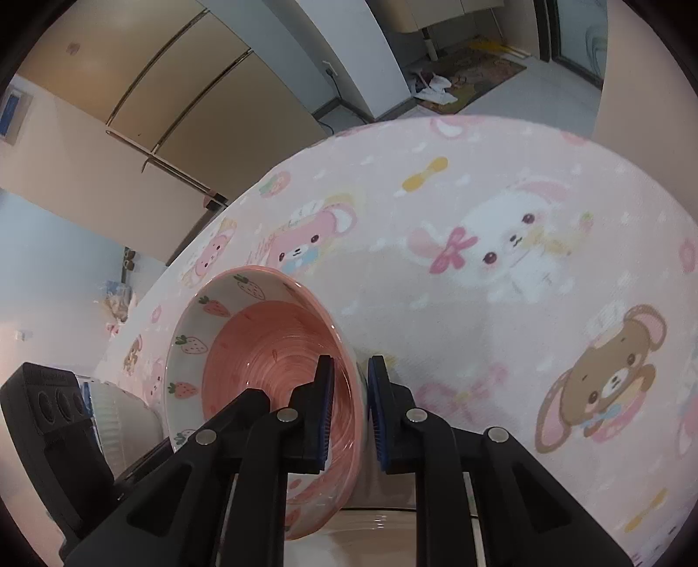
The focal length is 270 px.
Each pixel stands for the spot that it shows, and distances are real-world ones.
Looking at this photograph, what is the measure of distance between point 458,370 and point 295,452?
0.085 meters

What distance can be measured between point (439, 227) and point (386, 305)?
53mm

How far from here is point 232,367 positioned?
0.149 meters

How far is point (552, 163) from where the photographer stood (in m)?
0.116

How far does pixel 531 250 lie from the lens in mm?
114

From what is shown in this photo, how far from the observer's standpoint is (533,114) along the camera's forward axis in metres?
0.807

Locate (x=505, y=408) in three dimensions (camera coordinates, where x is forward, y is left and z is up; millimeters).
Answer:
(101, -73, -54)

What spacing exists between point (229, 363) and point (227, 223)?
0.148m

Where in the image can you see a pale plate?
[384, 524]

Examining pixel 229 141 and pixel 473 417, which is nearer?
pixel 473 417

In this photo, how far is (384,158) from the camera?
172 mm

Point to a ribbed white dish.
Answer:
(109, 419)

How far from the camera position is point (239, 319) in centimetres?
14.1

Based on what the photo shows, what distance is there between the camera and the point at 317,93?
124.8cm

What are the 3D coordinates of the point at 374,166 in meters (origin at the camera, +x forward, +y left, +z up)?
(0.173, -0.018, 0.089)

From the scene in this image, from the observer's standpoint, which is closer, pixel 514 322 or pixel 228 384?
pixel 514 322

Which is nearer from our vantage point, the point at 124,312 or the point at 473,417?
the point at 473,417

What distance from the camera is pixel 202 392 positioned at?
135mm

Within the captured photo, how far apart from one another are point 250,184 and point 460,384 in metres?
1.196
